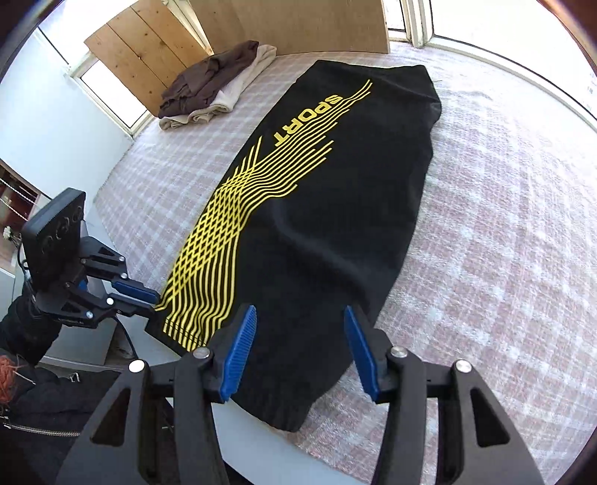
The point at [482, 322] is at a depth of 13 cm.
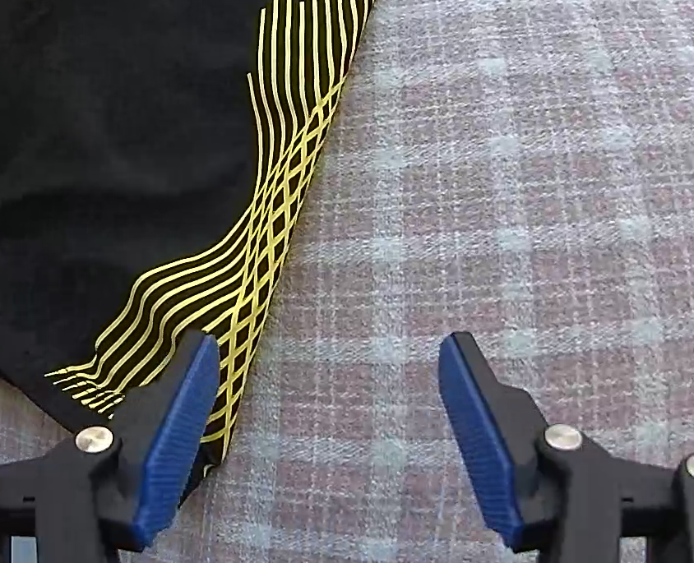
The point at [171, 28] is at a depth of 26 cm.
